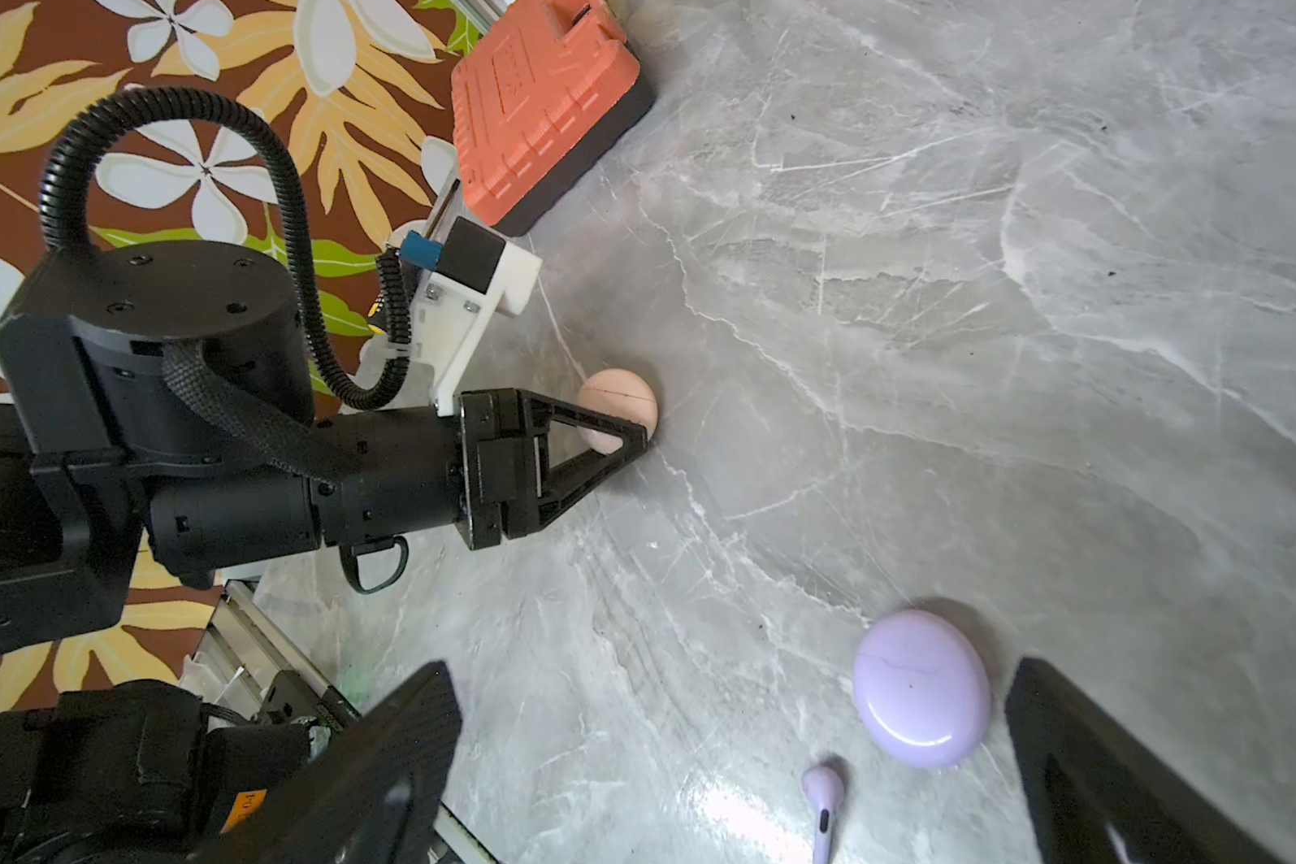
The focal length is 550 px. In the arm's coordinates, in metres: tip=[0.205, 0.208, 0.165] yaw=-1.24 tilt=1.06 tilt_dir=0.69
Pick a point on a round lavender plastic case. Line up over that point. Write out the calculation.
Round lavender plastic case: at (922, 688)
Spot straight below the gripper: (929, 697)
Offset right in the image ≈ -0.002 m
Offset up in the image ≈ 0.003 m
Image right, in the arm's axes = (cos(yaw), sin(yaw)) = (cos(-1.24), sin(-1.24)) = (0.325, -0.946)
Image up, in the arm's axes = (-sin(yaw), cos(yaw)) = (0.946, 0.325)
Move = offset right × image right + offset up × image up = -0.002 × (0.325, -0.946) + 0.003 × (0.946, 0.325) = (0.002, 0.003) m
Goal = tip + move = (0.205, 0.208) + (0.002, 0.003) = (0.207, 0.211) m
Distance to move = √(0.002² + 0.003²) = 0.004 m
Lined up to begin with (within 0.02 m)? 0.004 < 0.02, so yes
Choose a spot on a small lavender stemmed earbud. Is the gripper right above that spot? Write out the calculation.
Small lavender stemmed earbud: at (823, 809)
Spot straight below the gripper: (929, 697)
Offset right in the image ≈ -0.048 m
Offset up in the image ≈ -0.035 m
Image right, in the arm's axes = (cos(yaw), sin(yaw)) = (cos(-1.24), sin(-1.24)) = (0.325, -0.946)
Image up, in the arm's axes = (-sin(yaw), cos(yaw)) = (0.946, 0.325)
Move = offset right × image right + offset up × image up = -0.048 × (0.325, -0.946) + (-0.035) × (0.946, 0.325) = (-0.049, 0.034) m
Goal = tip + move = (0.205, 0.208) + (-0.049, 0.034) = (0.156, 0.242) m
Distance to move = √((-0.049)² + 0.034²) = 0.060 m
Lined up (within 0.02 m)? 0.060 ≥ 0.02, so no
